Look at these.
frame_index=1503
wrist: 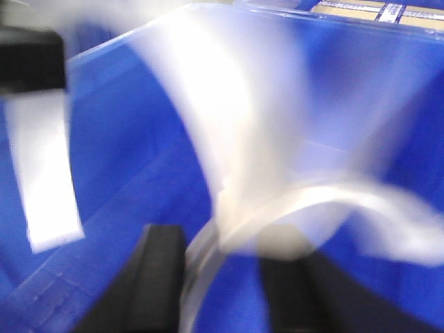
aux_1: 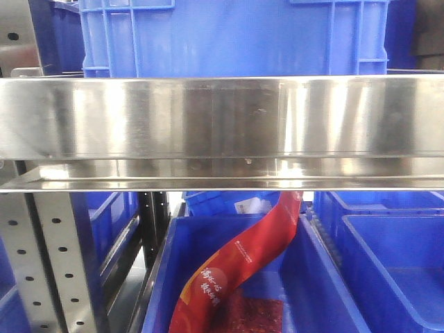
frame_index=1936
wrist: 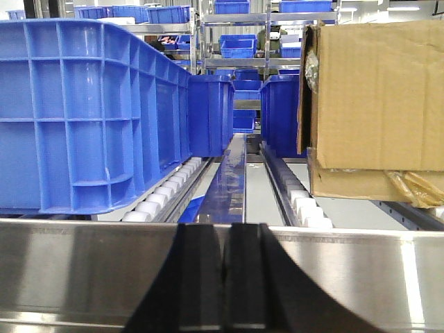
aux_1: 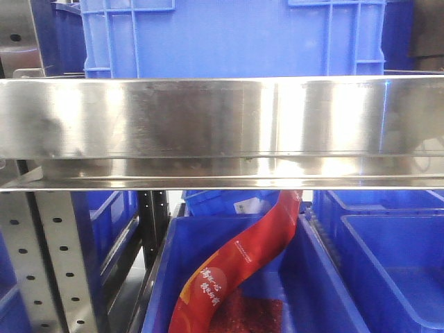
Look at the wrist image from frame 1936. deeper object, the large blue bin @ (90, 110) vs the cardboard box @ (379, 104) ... The cardboard box.
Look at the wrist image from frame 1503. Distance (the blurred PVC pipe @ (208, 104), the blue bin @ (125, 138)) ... 258 millimeters.
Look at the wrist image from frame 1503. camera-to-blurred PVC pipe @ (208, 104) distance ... 154 millimeters.
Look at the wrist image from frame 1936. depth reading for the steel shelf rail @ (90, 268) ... 219 millimeters.
